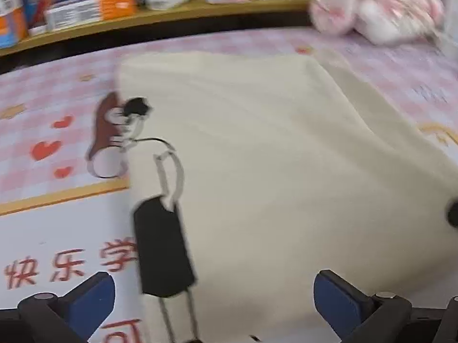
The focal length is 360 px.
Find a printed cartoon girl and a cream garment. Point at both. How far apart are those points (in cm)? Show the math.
Printed cartoon girl: pixel (167, 275), depth ≈ 20.9 cm
Cream garment: pixel (306, 176), depth ≈ 27.9 cm
Offset across the image ≈ 11.9 cm
Depth offset = 27.9 - 20.9 = 7.0 cm
Straight-line distance = sqrt(offset across the image^2 + depth offset^2) = sqrt(11.9^2 + 7.0^2) = 13.8 cm
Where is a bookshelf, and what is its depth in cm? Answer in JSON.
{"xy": [197, 8], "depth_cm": 53.4}
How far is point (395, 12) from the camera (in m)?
0.458
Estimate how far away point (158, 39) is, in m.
0.568
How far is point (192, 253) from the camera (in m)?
0.231
